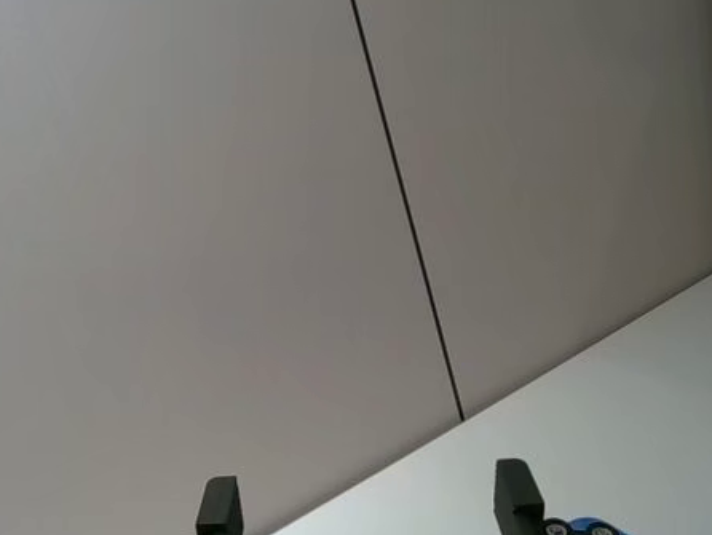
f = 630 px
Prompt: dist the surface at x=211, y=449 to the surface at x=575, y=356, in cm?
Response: 39.2 centimeters

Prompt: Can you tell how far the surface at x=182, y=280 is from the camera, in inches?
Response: 18.7 inches

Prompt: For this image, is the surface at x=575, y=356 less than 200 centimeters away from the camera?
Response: yes

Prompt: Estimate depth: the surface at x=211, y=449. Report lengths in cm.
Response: 50.3 centimeters

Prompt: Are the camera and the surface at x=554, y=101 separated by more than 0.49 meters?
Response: yes

